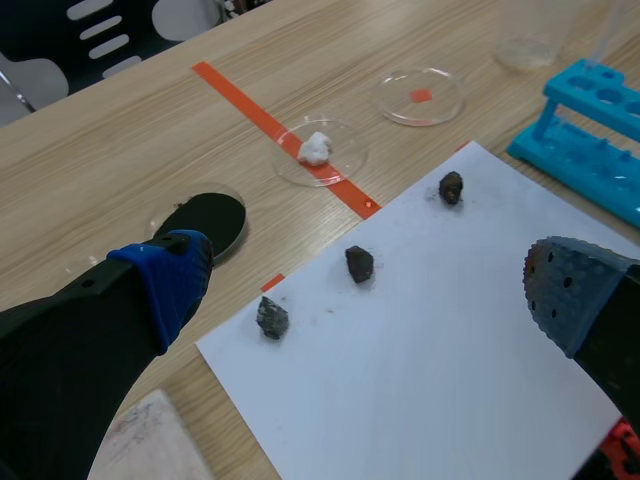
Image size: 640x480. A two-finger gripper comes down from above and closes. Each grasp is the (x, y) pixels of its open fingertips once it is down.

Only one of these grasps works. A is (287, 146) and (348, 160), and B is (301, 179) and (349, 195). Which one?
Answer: A

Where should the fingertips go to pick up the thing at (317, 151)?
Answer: [[296, 145], [340, 159]]

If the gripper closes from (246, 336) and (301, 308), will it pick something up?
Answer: Yes

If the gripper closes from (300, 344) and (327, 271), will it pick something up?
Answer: No

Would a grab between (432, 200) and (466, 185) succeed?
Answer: Yes

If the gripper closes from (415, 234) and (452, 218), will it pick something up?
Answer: No

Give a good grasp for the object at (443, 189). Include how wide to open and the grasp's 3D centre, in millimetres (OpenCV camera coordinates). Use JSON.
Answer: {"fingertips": [[430, 200], [468, 186]], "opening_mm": 36, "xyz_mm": [106, -45, 329]}

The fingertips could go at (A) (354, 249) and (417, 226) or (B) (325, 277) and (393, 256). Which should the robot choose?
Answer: B

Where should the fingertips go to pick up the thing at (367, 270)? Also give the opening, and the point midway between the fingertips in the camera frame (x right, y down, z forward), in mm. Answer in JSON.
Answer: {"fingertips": [[333, 270], [386, 263]], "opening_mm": 41, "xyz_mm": [27, 15, 298]}

